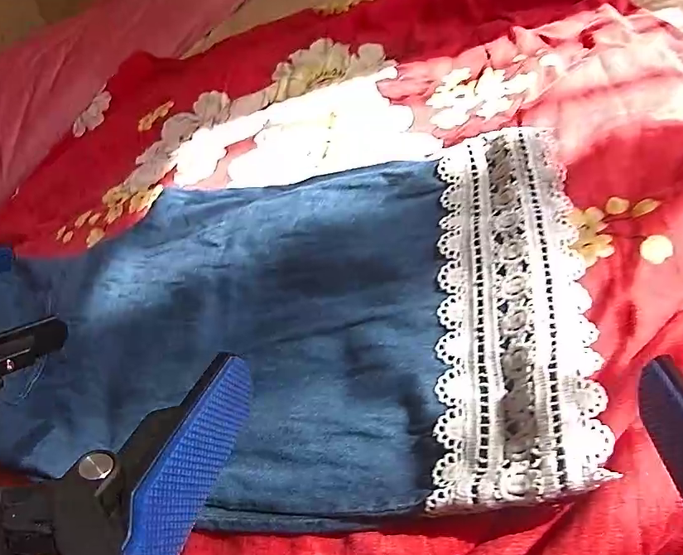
the depth at pixel x=642, y=266, in cm?
The distance between the lens and pixel x=642, y=266 is 20.1 centimeters.

Depth of pixel x=435, y=438 from the viewer, in cm?
The distance from the camera to pixel x=435, y=438 comes out to 19.6 centimeters.

For this image, determine the depth of pixel x=372, y=426. Measure in cm.
Pixel x=372, y=426 appears at a camera distance of 21.0 centimeters.

